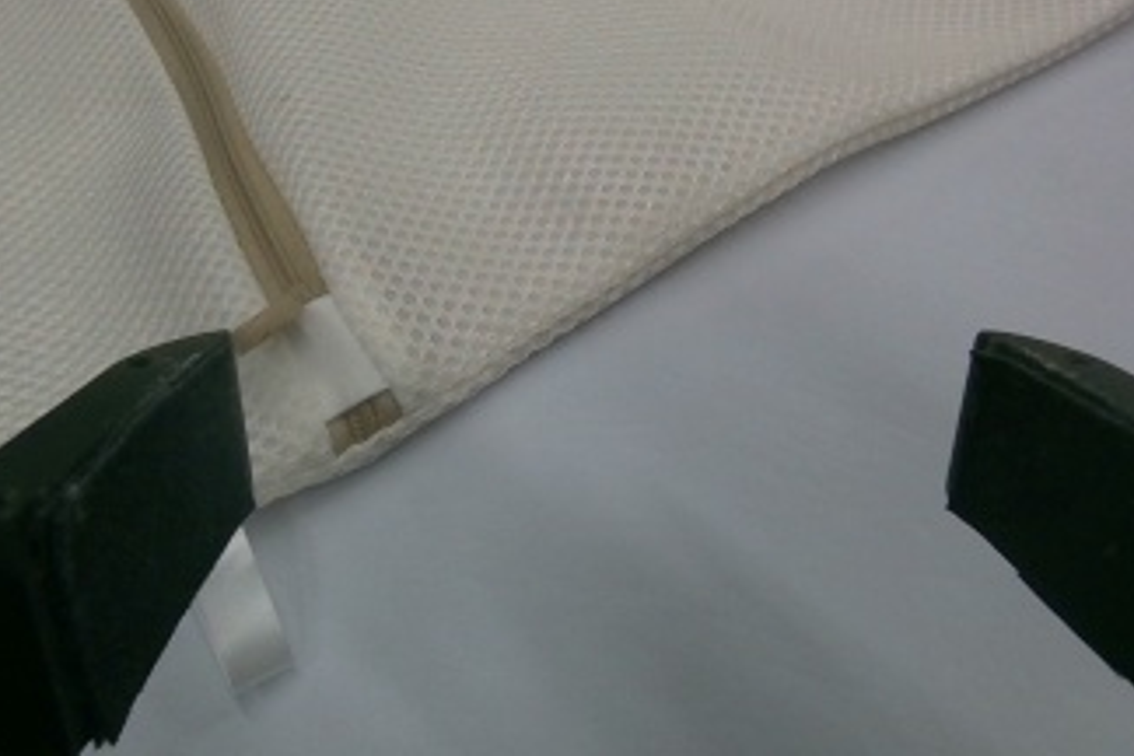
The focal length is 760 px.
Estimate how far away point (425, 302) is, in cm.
16.1
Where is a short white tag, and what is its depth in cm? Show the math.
Pixel: (236, 628)
Edges: (205, 625), (270, 599)
Apparent size = √((270 − 205)² + (625 − 599)²) = 70 px
Actual size ≈ 1.2 cm
Distance from the camera = focal length × actual size ÷ apparent size = 760 × 1.2 ÷ 70 = 13.0 cm
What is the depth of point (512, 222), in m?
0.17
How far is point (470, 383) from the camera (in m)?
0.15
